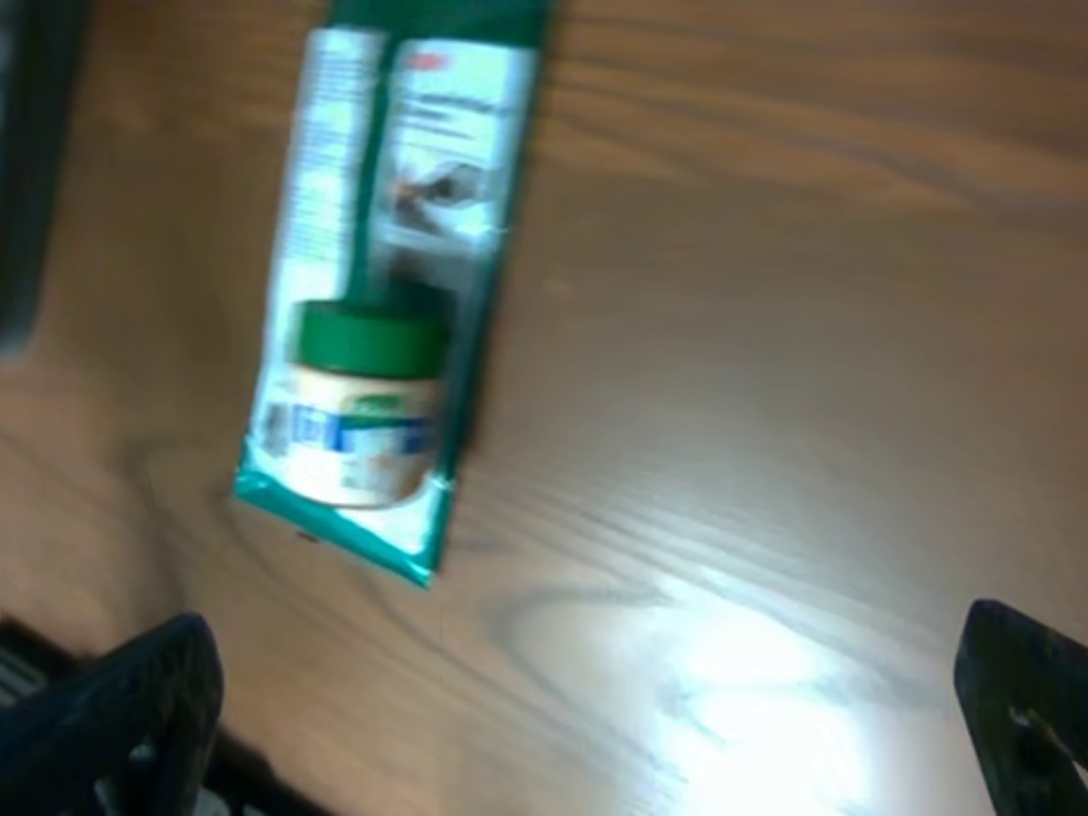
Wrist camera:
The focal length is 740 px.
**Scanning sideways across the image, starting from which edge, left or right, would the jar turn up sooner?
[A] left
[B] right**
[A] left

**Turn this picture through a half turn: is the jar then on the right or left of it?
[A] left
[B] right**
[B] right

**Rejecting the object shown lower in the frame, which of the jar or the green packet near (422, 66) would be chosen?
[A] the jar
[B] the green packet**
[B] the green packet

